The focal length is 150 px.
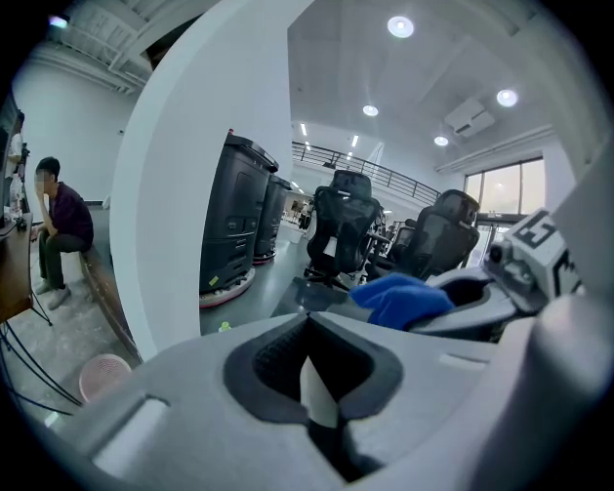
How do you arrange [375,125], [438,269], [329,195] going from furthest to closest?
1. [375,125]
2. [329,195]
3. [438,269]

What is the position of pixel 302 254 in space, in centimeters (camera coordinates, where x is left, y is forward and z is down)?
(9.5, 284.4, 17.1)

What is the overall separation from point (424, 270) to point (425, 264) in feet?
0.163

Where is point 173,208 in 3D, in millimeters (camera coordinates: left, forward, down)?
(352, 303, -97)

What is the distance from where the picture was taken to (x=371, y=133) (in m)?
4.611

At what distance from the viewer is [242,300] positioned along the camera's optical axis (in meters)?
1.034

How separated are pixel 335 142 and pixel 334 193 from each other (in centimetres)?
567.2

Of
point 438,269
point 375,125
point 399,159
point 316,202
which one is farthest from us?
point 399,159

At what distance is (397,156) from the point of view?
4.957 m

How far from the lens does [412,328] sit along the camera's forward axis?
0.341 feet

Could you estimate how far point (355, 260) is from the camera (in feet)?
4.007

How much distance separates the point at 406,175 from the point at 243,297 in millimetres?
7291

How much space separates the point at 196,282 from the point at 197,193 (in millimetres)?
329

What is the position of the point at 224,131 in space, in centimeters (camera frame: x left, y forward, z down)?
(26.2, 35.8, -36.0)

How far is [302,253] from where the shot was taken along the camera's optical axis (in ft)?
9.624

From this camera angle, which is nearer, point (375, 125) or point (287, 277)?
point (287, 277)

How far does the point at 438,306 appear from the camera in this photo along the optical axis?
3.89 inches

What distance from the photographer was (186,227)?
0.371 metres

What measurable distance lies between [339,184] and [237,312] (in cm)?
116.8

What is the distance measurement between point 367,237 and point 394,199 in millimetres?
5565

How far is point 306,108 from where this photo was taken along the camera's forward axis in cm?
430.5

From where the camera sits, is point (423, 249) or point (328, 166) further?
point (328, 166)
